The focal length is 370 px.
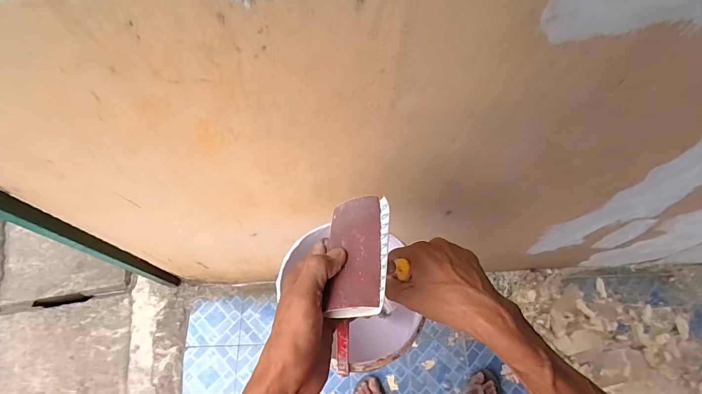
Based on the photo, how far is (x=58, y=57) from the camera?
1.293 ft

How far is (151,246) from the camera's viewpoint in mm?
1056

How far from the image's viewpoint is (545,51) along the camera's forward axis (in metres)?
0.409

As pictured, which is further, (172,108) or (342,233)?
(172,108)

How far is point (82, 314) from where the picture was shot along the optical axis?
1.413 metres

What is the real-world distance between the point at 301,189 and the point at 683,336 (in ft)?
4.900

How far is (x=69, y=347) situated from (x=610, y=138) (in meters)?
1.749

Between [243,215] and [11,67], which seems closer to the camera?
[11,67]

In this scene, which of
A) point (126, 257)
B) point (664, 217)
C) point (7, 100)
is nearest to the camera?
point (7, 100)

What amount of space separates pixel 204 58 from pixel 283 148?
0.201 meters

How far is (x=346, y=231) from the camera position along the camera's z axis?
321 mm

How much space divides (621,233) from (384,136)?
894 mm

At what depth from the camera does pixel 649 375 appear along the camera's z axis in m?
1.269

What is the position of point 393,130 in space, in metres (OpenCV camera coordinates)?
(0.062, -0.098, 0.544)

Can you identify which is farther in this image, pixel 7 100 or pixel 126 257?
pixel 126 257

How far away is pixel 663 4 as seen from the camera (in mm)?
360

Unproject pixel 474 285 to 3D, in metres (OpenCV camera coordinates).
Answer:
(0.111, 0.079, 0.331)

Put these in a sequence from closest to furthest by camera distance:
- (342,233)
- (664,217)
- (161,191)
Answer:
1. (342,233)
2. (161,191)
3. (664,217)

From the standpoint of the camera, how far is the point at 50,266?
4.875 ft

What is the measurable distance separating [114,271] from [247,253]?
73.9cm

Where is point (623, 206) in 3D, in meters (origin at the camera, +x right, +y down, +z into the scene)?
(0.639, 0.021, 0.868)

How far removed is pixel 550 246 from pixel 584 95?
2.424ft

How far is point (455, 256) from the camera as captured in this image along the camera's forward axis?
356mm
